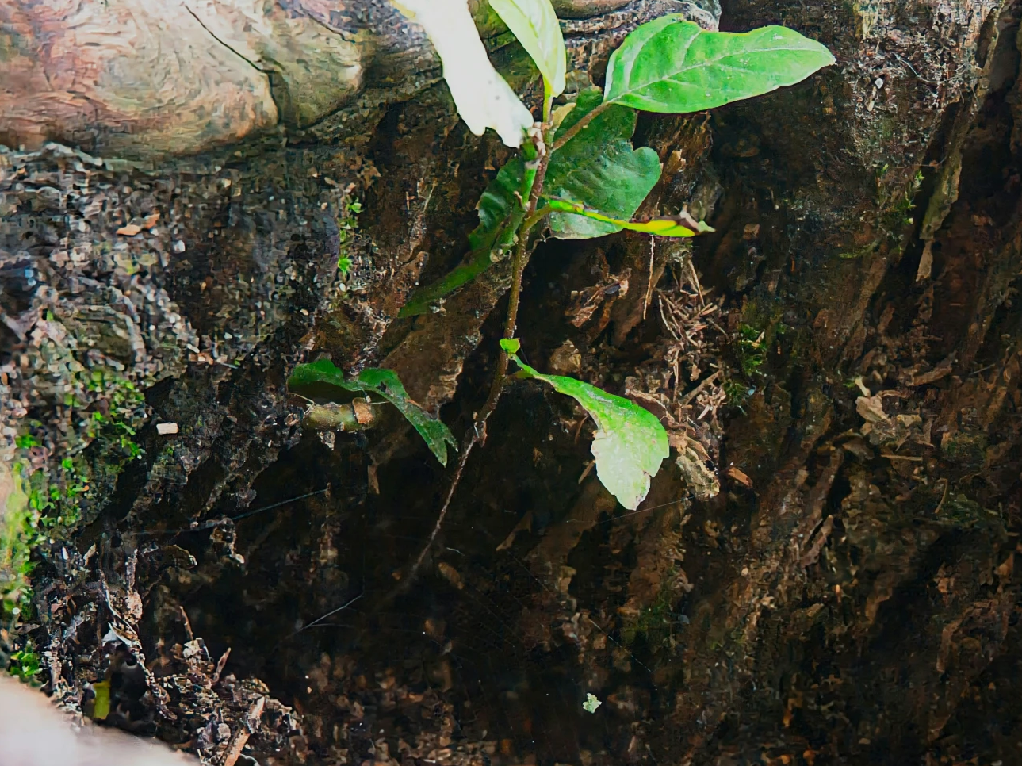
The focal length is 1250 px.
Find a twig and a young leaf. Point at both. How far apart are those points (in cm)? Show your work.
Twig: at (503, 358), depth ≈ 22.4 cm
Young leaf: at (707, 66), depth ≈ 19.8 cm
Offset across the image ≈ 5.4 cm
Depth offset = 22.4 - 19.8 = 2.6 cm
Distance = √(offset across the image² + depth offset²) = √(5.4² + 2.6²) = 6.0 cm
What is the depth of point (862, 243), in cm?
25.6
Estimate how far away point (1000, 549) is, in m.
0.284
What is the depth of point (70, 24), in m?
0.176
